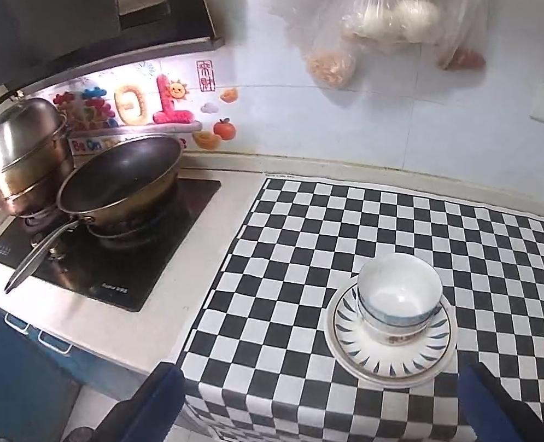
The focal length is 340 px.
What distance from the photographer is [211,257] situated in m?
0.681

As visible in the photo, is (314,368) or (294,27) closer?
(314,368)

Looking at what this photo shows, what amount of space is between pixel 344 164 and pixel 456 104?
310 mm

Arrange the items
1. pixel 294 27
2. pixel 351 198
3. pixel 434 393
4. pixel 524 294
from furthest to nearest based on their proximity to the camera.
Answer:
pixel 351 198
pixel 294 27
pixel 524 294
pixel 434 393

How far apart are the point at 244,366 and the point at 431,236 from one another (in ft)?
1.525

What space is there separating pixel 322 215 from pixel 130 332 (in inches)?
18.43

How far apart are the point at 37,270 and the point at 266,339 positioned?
0.642m

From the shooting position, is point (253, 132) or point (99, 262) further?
point (253, 132)

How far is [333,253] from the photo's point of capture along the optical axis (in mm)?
652

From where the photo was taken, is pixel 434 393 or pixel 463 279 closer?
pixel 434 393

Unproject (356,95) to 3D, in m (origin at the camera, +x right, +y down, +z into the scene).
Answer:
(0.177, -0.282, 0.689)

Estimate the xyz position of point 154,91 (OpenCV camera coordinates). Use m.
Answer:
(-0.326, -0.358, 0.831)

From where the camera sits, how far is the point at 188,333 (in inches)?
21.51

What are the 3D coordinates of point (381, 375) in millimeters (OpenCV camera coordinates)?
(153, 218, 420)

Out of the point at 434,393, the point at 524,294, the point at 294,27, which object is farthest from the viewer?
the point at 294,27

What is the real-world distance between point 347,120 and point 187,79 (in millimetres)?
410

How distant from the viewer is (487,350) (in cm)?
44.6

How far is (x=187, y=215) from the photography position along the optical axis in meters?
0.790

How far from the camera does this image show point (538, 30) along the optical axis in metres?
0.431

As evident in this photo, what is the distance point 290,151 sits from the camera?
0.845 metres

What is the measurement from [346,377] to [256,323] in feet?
0.585

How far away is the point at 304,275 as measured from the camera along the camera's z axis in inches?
24.27

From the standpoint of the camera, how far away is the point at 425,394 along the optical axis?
41.4 centimetres
